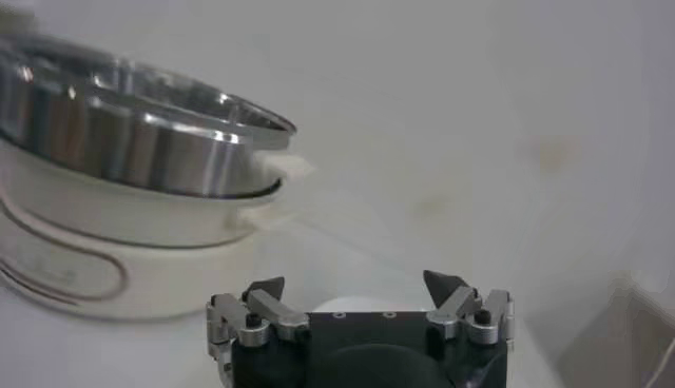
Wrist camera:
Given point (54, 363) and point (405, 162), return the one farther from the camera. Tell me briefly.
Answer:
When point (54, 363) and point (405, 162) are compared by camera distance, the farther is point (405, 162).
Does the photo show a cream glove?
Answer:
No
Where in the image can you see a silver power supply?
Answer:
I can't answer that: there isn't a silver power supply in the photo.
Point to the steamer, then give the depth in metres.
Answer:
(128, 137), 0.259 metres
